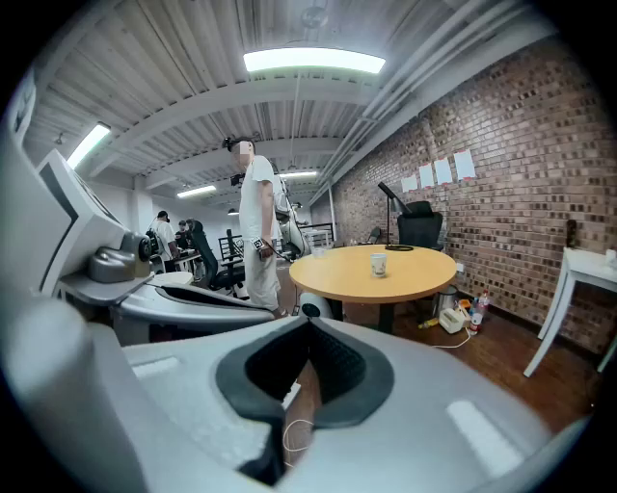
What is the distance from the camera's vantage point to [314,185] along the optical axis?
5.271 m

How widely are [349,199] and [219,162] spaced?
11.432ft

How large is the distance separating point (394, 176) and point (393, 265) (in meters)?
2.161

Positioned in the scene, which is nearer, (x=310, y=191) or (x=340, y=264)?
(x=340, y=264)

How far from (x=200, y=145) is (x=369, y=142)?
360.0 centimetres

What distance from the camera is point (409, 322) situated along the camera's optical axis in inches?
46.11

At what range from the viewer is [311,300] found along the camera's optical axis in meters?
1.313

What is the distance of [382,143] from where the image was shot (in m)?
2.202

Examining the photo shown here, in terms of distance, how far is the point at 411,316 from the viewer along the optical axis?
123.7cm

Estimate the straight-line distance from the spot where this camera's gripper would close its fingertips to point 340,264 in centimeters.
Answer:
76.0

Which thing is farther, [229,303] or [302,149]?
[302,149]

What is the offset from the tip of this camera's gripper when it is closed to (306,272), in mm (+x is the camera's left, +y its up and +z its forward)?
(11, -99, 654)

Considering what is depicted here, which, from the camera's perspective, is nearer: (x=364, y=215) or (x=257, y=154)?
(x=257, y=154)

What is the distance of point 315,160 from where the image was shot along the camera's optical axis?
12.761ft

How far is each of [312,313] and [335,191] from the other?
4522 mm

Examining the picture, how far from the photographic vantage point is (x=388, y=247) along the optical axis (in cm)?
104.3

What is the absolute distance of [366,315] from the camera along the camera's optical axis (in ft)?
4.840

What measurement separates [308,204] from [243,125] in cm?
358.6

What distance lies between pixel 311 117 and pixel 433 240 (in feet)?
9.324

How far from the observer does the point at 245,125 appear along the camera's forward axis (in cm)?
215.0

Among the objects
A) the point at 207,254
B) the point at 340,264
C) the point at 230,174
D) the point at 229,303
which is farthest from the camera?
the point at 230,174

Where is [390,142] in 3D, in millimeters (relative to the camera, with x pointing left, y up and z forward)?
(-1389, 1750, 1983)

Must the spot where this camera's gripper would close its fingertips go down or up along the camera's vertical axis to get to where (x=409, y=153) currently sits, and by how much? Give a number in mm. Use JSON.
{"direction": "up", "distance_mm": 1404}

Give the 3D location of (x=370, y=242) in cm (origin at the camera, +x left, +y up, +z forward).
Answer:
(-133.2, 4.7, 302.1)

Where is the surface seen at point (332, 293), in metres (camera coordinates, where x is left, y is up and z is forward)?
(-0.081, -0.175, 0.501)

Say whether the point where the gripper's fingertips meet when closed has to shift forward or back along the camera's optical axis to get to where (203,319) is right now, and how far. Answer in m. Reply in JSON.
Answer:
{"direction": "back", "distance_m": 0.043}

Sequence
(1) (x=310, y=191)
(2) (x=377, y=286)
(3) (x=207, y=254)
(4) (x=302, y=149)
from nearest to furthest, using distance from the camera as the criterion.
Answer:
(2) (x=377, y=286) → (3) (x=207, y=254) → (4) (x=302, y=149) → (1) (x=310, y=191)
